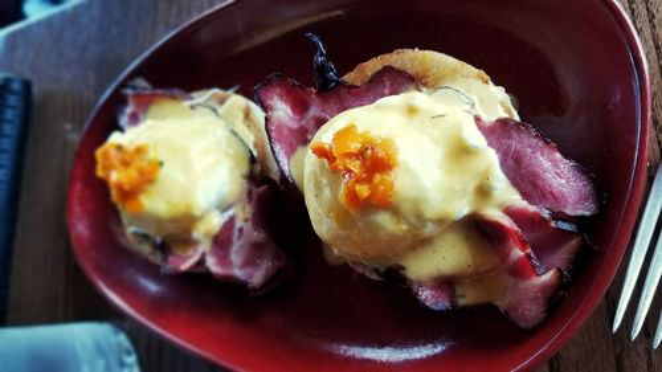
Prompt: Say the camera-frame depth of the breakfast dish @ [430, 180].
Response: Roughly 0.449 m.

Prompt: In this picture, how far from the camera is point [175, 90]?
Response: Roughly 0.563 m.

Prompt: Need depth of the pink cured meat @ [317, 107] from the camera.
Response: Roughly 0.500 m.

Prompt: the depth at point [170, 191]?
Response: Roughly 0.528 m.

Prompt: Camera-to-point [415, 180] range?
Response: Roughly 0.447 m.

